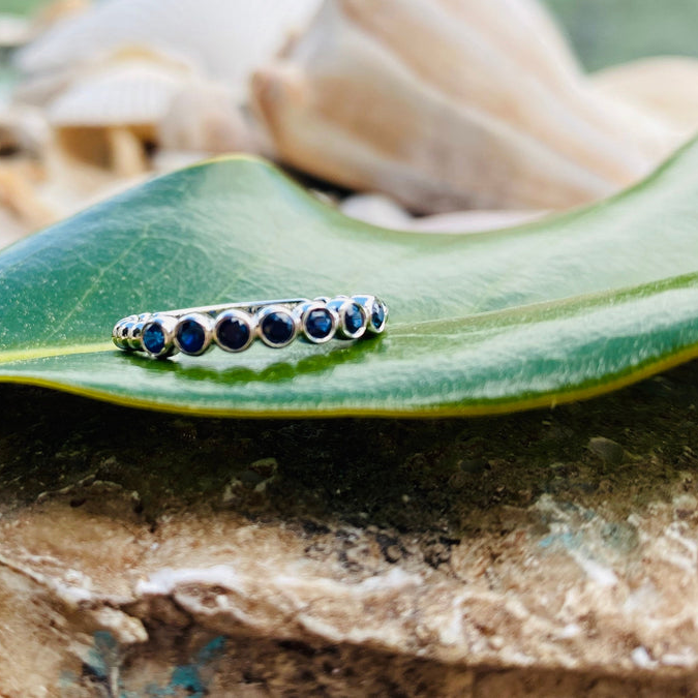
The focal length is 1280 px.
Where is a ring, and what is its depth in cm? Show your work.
Location: (250, 324)
Endpoints: (112, 336), (387, 313)
Apparent span = √((387 - 112)² + (336 - 313)²) = 276 px
True span ≈ 1.9 cm
Depth = focal length × true span / apparent span = 1280 × 1.9 / 276 = 8.8 cm
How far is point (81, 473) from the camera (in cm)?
8.8
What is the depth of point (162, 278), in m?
0.093
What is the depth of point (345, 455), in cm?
8.9
